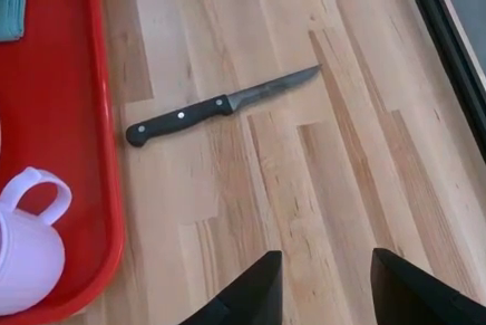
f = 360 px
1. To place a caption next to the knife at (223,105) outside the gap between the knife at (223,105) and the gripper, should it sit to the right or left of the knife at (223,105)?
left
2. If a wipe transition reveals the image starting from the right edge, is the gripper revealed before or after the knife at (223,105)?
before
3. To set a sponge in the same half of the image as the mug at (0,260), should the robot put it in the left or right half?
left
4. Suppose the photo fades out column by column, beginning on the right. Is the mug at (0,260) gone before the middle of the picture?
no
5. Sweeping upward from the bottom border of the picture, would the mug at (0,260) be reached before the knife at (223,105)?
yes
